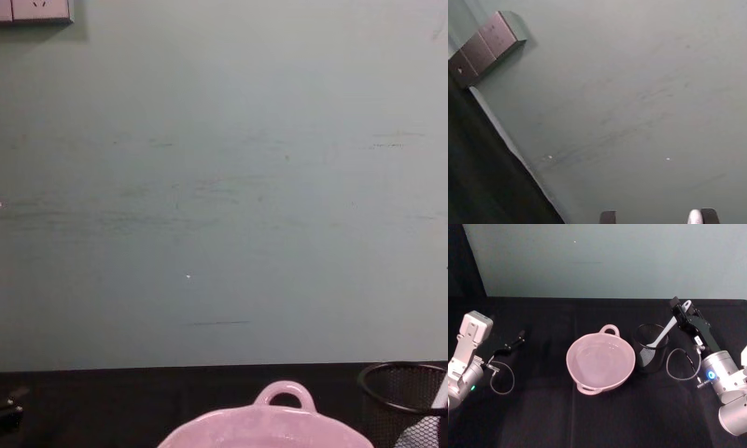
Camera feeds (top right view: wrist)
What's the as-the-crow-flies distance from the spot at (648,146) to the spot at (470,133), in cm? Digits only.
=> 51.0
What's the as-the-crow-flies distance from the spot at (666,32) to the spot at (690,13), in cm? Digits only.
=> 6.4
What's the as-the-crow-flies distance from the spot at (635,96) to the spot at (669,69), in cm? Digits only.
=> 10.8
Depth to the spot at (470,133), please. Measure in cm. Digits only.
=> 95.9
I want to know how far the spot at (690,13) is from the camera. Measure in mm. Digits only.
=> 646
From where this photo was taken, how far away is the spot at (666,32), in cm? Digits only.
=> 68.2
